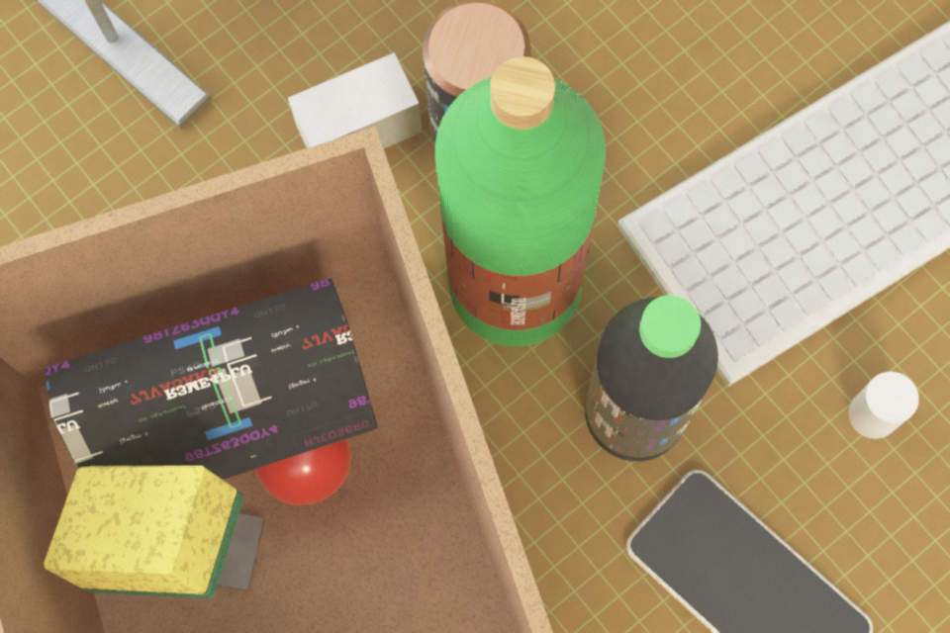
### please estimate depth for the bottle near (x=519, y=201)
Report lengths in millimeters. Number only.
770

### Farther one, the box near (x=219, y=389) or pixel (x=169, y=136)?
pixel (x=169, y=136)

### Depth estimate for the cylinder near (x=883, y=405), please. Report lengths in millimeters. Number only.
944

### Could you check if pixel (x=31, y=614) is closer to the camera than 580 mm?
No.

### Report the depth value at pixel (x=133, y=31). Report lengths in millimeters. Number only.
1061

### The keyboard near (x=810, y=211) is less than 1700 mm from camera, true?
Yes.

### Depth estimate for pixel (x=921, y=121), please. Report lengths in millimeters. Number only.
1029

